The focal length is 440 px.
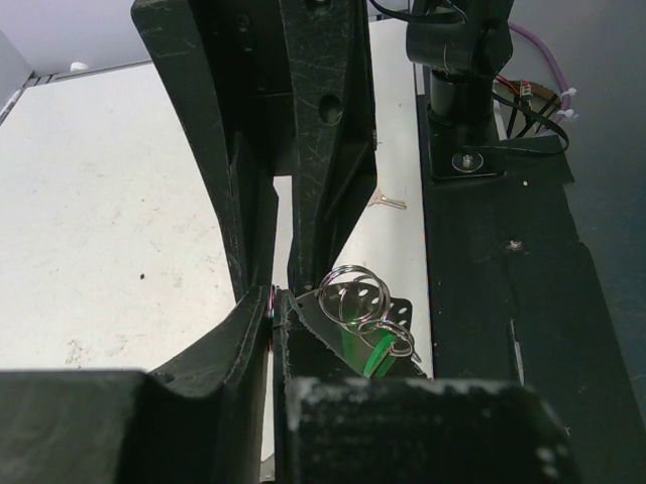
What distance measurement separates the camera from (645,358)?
1.093ft

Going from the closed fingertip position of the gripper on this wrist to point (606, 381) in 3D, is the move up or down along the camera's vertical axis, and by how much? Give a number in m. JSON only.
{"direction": "down", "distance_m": 0.082}

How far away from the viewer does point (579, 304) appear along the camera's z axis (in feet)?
1.191

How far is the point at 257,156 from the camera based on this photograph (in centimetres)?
18.2

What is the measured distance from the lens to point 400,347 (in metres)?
0.179

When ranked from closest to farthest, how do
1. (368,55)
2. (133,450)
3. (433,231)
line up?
(133,450) < (368,55) < (433,231)

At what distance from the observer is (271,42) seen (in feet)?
0.515

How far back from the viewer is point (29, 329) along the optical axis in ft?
1.497

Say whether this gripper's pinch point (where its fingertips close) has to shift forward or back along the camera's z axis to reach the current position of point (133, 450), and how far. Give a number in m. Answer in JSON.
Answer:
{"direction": "back", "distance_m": 0.114}

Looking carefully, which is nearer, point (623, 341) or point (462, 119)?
point (623, 341)

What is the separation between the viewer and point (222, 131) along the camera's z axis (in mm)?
156

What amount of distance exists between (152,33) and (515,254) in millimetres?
350

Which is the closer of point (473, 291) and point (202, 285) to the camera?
point (473, 291)

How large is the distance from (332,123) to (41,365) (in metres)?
0.438

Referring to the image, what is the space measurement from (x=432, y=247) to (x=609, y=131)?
219 millimetres

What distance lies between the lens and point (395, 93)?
0.555 m

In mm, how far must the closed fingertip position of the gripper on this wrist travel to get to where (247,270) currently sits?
24

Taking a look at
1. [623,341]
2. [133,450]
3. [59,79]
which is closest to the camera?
[133,450]

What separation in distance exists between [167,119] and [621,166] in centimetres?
55.4

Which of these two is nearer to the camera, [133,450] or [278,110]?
[133,450]

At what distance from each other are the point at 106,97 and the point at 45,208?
23.6 cm

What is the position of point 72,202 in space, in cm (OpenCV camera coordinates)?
(-34.0, -5.4, 56.5)

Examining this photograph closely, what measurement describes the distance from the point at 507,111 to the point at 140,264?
1.456 feet

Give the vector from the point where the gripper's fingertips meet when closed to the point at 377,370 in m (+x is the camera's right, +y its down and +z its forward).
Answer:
(0.038, 0.032, 0.024)

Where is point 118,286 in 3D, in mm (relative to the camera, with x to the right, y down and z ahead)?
(-226, 50, 465)

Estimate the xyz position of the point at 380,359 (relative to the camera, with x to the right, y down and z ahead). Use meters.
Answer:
(0.022, 0.046, 0.172)

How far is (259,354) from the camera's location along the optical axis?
110 millimetres
